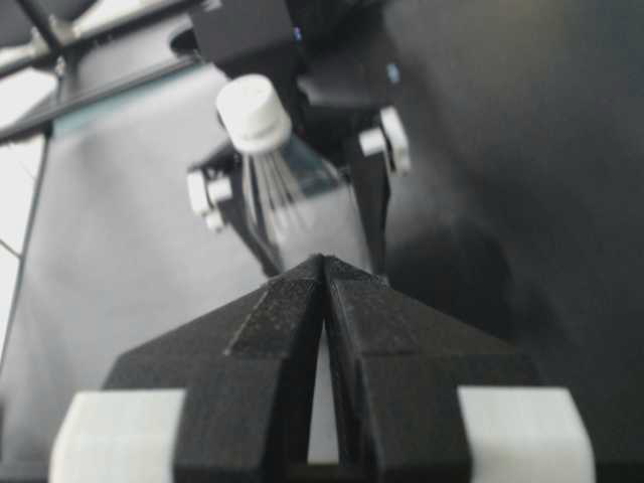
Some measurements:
(1) camera to the bottle located at 297,197 distance pls
Use millimeters.
Solution: about 371 millimeters
(2) camera to point 637,188 distance pls
Use millimeters.
Solution: about 457 millimeters
(3) camera to point 32,275 distance pls
Use millimeters.
Solution: about 600 millimeters
(4) camera to point 509,92 distance pls
Use millimeters.
Solution: about 555 millimeters
(5) camera to point 286,298 distance pls
Use millimeters.
Solution: about 117 millimeters
(6) camera to point 571,113 distance pls
Use millimeters.
Solution: about 519 millimeters
(7) In this picture, how far from the camera is point 541,247 (millimeters)?
Solution: about 454 millimeters
(8) What's the depth of point 460,236 in this frame (millimeters)?
Solution: about 481 millimeters
